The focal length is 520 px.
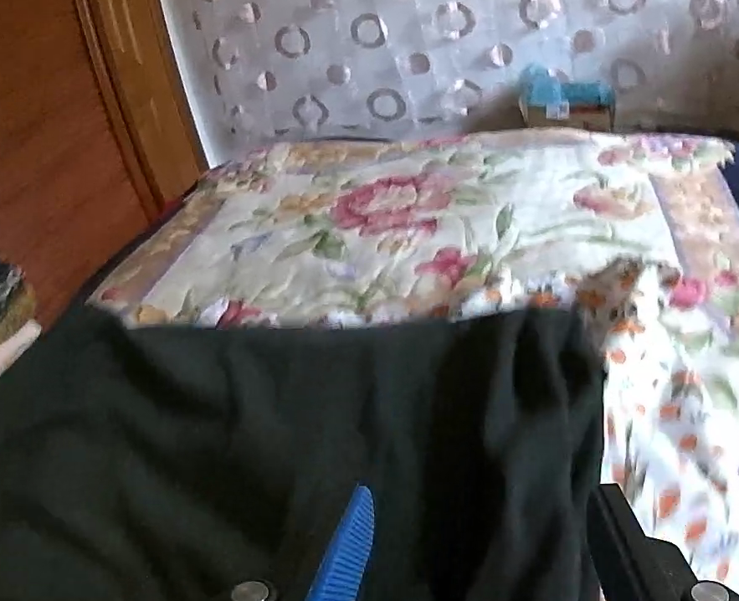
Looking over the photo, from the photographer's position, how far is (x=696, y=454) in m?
0.40

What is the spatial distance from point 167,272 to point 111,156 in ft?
1.41

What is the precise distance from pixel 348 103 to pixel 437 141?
0.81 metres

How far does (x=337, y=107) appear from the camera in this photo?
1.99 metres

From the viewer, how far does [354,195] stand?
3.783ft

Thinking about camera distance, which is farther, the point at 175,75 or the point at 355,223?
the point at 175,75

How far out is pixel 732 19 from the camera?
128.1 cm

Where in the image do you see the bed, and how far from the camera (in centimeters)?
(483,228), 92.5 centimeters

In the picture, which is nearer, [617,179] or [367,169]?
[617,179]

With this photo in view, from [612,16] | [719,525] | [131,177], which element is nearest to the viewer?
[719,525]

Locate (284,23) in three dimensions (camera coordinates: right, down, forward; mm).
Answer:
(-379, -1078, 1808)

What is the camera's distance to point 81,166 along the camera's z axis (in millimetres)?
1091

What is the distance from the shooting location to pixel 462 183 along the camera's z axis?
1.09 m

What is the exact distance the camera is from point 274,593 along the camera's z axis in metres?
0.07

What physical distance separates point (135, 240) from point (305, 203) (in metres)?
0.46

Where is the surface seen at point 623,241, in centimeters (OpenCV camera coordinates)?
(41.9, -10.8, 79.3)

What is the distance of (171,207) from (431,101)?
106.0 cm

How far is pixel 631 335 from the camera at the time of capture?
1.839ft
